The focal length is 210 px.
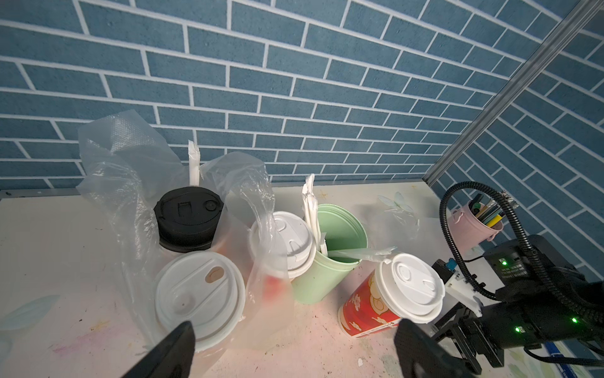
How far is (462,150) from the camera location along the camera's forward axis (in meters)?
0.725

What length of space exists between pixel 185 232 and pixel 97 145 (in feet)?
0.341

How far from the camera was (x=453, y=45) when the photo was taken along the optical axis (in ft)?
1.535

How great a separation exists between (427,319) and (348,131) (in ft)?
1.403

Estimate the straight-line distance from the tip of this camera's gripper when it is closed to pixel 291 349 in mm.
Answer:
311

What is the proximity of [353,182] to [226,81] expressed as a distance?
463 mm

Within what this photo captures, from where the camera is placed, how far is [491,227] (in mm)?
540

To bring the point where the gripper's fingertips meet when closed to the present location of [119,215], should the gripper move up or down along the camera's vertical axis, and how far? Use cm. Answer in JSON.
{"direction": "up", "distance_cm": 4.1}

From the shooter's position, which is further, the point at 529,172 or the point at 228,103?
the point at 529,172

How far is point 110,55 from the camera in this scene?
311mm

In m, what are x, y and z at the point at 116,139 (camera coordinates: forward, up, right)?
(0.204, 0.058, -0.172)

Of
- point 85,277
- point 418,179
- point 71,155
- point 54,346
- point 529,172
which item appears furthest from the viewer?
point 418,179

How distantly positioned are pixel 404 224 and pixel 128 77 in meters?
0.694

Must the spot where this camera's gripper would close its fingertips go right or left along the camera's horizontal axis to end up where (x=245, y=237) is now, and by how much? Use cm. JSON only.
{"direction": "left", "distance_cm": 5.8}

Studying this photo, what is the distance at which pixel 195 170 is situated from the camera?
276 millimetres

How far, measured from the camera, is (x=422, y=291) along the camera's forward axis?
10.50 inches

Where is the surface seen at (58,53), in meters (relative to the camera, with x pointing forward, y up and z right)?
(0.294, 0.195, -0.328)

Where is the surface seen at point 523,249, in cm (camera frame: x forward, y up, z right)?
(26.9, -5.5, 29.2)

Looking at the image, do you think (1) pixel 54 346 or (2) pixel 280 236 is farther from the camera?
(1) pixel 54 346

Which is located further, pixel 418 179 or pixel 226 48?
pixel 418 179

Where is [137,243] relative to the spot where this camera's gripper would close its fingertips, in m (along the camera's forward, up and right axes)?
(0.091, 0.017, -0.139)

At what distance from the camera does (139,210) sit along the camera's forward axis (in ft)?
0.620

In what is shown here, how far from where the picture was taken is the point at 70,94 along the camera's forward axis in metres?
0.329

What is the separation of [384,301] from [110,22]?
0.505 metres

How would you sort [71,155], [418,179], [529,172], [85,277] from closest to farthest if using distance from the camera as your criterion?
[85,277] → [71,155] → [529,172] → [418,179]

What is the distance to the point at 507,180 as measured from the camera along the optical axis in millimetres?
633

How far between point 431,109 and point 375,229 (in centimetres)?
35.0
